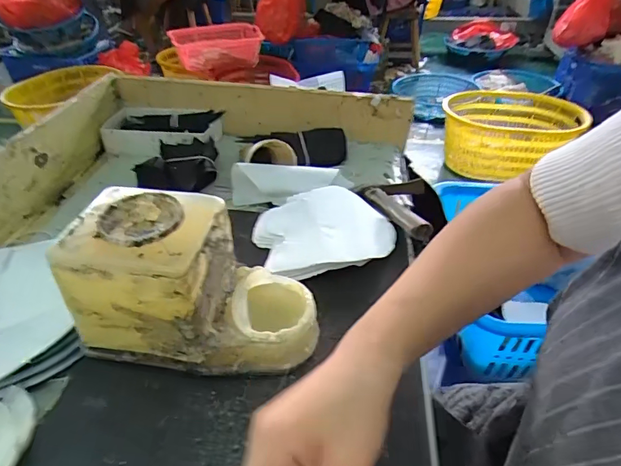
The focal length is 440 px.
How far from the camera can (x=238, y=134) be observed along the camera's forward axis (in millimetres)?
836

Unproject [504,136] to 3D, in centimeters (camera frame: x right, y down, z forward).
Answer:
(93.2, -46.4, 217.6)

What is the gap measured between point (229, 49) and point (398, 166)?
2182mm

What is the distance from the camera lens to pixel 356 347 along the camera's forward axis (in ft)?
0.828

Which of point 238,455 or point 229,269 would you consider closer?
point 238,455

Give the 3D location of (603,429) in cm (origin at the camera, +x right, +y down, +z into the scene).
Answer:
(11.8, 7.9, 18.4)

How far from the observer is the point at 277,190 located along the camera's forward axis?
0.602 m

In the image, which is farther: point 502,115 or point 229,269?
point 502,115

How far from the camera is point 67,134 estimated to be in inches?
25.77

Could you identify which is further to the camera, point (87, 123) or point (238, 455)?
point (87, 123)

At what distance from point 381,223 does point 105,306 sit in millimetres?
324

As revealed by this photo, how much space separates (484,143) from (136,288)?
2.273m

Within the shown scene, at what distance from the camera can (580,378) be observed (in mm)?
202

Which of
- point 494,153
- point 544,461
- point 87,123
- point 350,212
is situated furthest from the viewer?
point 494,153

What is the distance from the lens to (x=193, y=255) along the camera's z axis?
319 mm

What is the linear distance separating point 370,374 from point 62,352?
0.301m

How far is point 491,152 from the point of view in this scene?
2.262 m

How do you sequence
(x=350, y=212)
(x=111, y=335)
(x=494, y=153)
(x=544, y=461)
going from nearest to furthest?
(x=544, y=461)
(x=111, y=335)
(x=350, y=212)
(x=494, y=153)

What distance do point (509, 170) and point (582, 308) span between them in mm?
2157

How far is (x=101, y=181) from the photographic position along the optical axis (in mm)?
689

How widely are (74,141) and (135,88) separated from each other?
16.8 centimetres

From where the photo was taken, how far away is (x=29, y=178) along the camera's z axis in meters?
0.591

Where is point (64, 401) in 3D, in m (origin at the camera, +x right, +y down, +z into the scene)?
(-0.206, 0.140, 0.353)
